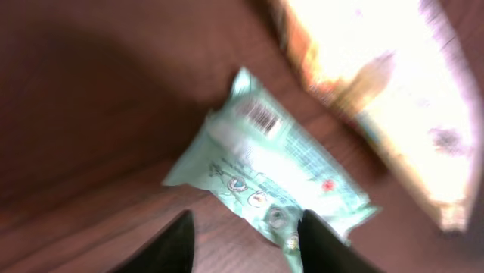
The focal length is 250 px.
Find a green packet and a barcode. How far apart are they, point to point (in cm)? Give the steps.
Green packet: at (252, 159), depth ≈ 13.7 cm
Barcode: at (261, 116), depth ≈ 14.8 cm
Gap across the image ≈ 2.5 cm
Depth gap = 14.8 - 13.7 = 1.1 cm
Distance = sqrt(gap across the image^2 + depth gap^2) = sqrt(2.5^2 + 1.1^2) = 2.7 cm
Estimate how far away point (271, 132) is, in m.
0.14
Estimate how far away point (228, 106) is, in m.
0.15
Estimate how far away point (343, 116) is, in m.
0.19
